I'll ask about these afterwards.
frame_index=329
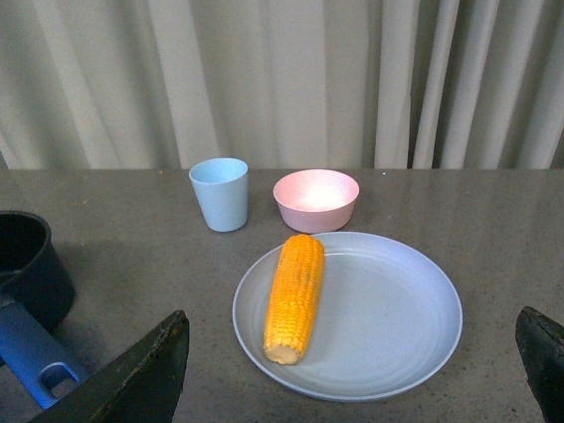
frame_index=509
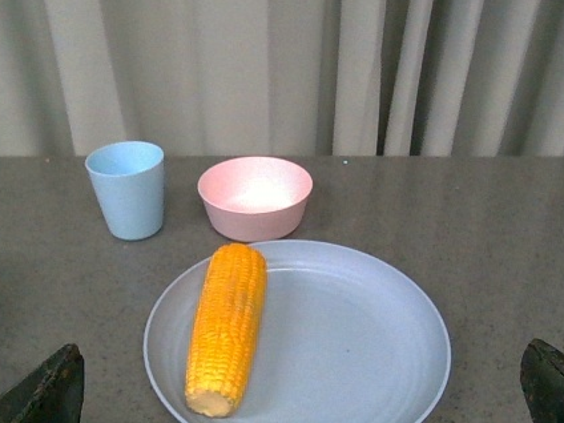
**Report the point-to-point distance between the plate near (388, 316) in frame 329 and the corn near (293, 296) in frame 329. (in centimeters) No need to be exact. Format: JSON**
{"estimate_cm": 10}

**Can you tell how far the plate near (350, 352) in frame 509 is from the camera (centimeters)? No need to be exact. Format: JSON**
{"estimate_cm": 41}

